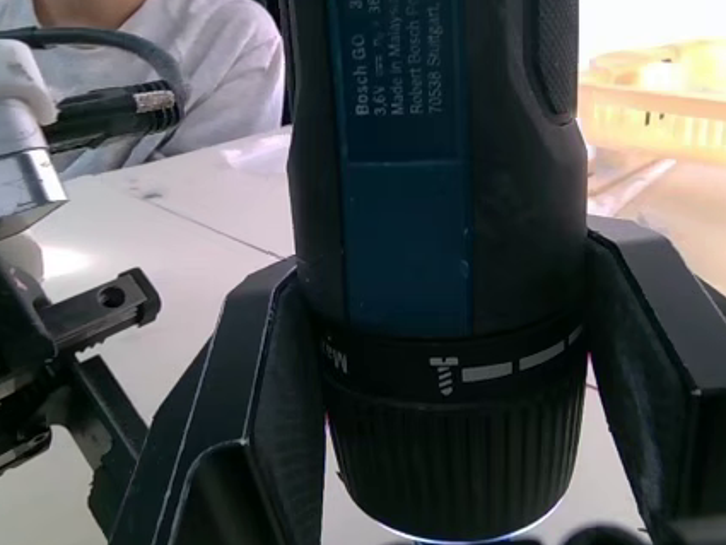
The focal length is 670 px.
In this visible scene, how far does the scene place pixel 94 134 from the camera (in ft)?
0.396

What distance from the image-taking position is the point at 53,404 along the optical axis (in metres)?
0.160

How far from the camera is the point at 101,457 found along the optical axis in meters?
0.147

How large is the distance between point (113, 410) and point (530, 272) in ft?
0.363

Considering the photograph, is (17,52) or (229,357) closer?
(229,357)

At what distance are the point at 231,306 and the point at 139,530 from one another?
0.027 metres

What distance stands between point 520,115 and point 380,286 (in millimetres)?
24

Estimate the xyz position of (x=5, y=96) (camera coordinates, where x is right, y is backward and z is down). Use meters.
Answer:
(-0.053, -0.097, -0.026)

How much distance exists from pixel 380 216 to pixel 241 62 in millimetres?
870

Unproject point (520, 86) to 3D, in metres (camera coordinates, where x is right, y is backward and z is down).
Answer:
(0.016, -0.066, -0.019)

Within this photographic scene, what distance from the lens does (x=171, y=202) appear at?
0.658 m

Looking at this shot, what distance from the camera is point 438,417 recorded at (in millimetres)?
80

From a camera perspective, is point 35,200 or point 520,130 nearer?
point 520,130

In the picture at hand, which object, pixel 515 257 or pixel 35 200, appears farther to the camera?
pixel 35 200

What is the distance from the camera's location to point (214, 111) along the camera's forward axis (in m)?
0.890

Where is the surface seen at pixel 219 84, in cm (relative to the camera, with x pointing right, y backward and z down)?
(-19.3, -88.1, -25.3)

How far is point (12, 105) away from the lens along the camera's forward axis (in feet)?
0.322

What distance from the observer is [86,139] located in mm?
121

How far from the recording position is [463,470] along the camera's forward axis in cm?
8.4

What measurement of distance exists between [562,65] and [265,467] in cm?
5.0

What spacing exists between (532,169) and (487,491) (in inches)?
1.67
